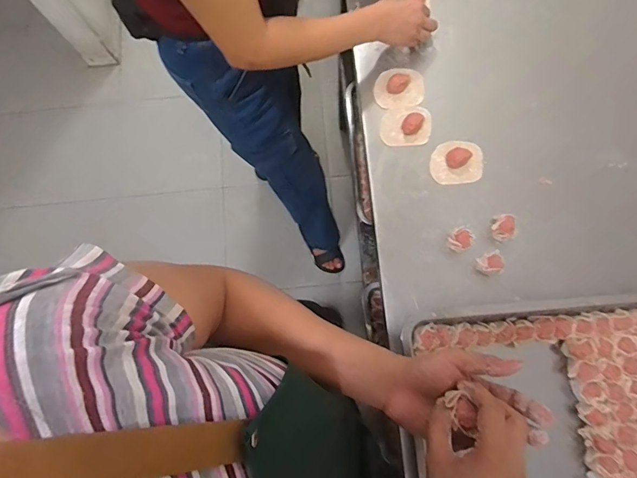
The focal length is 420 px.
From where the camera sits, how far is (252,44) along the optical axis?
55.7 centimetres

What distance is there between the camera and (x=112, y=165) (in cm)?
185.7

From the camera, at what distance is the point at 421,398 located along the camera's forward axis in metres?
0.397

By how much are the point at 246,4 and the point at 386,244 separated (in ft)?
1.313

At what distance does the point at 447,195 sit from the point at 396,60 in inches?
10.57

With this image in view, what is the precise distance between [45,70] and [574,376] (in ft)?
8.545

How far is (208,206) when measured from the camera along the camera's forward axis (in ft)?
5.462

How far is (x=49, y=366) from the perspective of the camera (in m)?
0.190

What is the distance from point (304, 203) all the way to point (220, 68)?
527 mm

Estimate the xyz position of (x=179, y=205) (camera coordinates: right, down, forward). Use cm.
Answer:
(-56.0, -13.7, 167.9)

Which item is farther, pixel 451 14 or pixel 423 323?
pixel 451 14

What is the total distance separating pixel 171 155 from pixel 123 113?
0.304 metres

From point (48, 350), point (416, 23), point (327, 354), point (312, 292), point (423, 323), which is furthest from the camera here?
point (312, 292)

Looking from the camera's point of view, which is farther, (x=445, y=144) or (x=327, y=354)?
(x=445, y=144)

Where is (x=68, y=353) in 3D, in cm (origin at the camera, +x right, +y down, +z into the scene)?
(-11.8, 5.4, 19.6)

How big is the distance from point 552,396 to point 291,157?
2.167ft

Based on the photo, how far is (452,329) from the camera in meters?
0.617

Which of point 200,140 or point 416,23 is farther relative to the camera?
point 200,140

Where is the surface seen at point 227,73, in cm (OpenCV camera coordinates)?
(-15.1, -27.5, 69.0)

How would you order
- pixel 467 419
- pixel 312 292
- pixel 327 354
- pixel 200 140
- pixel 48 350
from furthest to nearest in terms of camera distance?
pixel 200 140
pixel 312 292
pixel 327 354
pixel 467 419
pixel 48 350

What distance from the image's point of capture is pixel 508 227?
655 millimetres

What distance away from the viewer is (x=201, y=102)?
77.3 cm

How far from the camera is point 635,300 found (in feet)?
1.970
